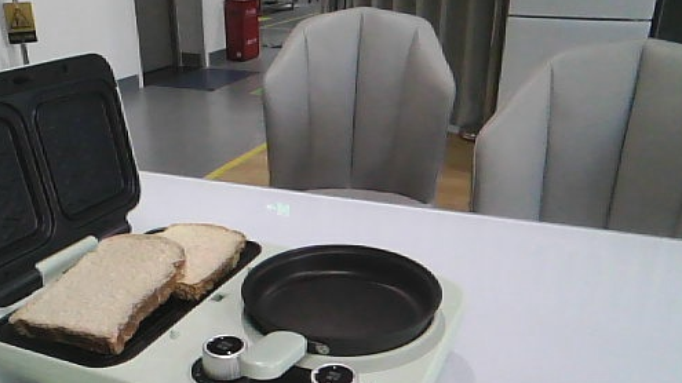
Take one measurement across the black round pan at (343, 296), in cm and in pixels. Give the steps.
True size ≈ 15.7 cm
Opposite edges: (243, 301), (441, 301)
Size in pixels = 441 − 243 = 198 px
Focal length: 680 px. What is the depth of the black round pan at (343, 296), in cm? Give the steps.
Depth = focal length × true size ÷ size in pixels = 680 × 15.7 ÷ 198 = 53.9 cm
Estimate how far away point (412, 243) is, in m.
0.82
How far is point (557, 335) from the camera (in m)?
0.63
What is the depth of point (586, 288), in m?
0.72
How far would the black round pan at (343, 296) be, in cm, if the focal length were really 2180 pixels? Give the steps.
Depth = focal length × true size ÷ size in pixels = 2180 × 15.7 ÷ 198 = 172.9 cm
